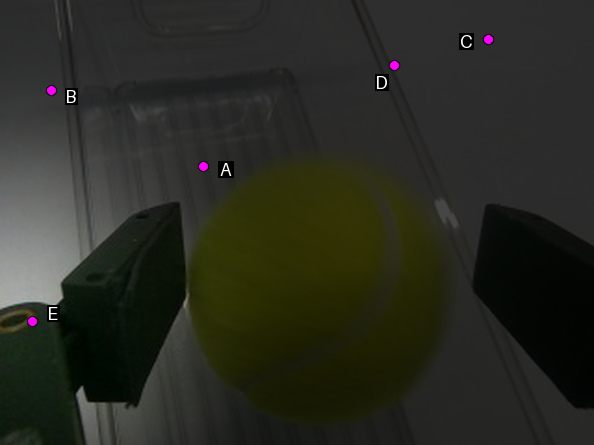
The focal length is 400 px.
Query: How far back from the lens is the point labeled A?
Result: About 7.8 inches
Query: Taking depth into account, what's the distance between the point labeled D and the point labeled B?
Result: About 7.3 inches
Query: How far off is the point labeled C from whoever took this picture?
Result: About 10.1 inches
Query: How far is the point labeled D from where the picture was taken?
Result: About 9.4 inches
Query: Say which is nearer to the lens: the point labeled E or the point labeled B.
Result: The point labeled E
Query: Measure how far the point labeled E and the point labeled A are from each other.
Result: About 5.5 inches
